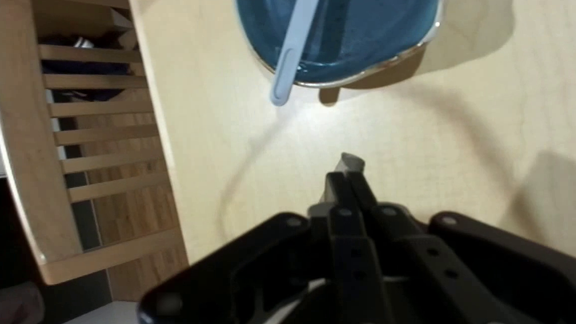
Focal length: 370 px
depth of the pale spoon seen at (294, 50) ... 29 cm.
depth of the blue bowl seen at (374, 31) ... 28 cm.
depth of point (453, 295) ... 8 cm.
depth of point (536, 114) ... 24 cm.
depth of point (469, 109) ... 26 cm.
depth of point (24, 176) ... 51 cm.
